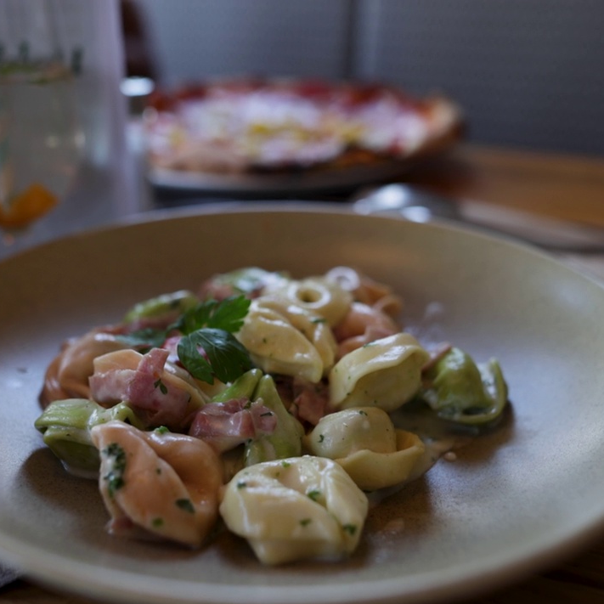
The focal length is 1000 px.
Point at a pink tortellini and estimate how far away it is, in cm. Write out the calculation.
Position in the image: (158, 482)
Edges: (91, 436), (216, 521)
Apparent span = sqrt((216 - 91)**2 + (521 - 436)**2) = 151 px
Actual span ~ 4.8 cm
Distance = focal length * actual span / apparent span = 1000 * 4.8 / 151 = 31.8 cm
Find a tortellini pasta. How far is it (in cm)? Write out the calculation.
Position in the image: (295, 510)
Edges: (221, 503), (364, 515)
Apparent span = sqrt((364 - 221)**2 + (515 - 503)**2) = 144 px
Actual span ~ 4.5 cm
Distance = focal length * actual span / apparent span = 1000 * 4.5 / 144 = 31.2 cm
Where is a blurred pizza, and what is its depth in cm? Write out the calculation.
Position in the image: (292, 127)
Edges: (144, 130), (460, 123)
Apparent span = sqrt((460 - 144)**2 + (130 - 123)**2) = 316 px
Actual span ~ 25.3 cm
Distance = focal length * actual span / apparent span = 1000 * 25.3 / 316 = 80.1 cm
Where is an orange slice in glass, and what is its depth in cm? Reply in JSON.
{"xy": [17, 209], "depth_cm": 48.7}
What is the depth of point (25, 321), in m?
0.424
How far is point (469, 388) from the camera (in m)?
0.381
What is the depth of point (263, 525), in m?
0.305
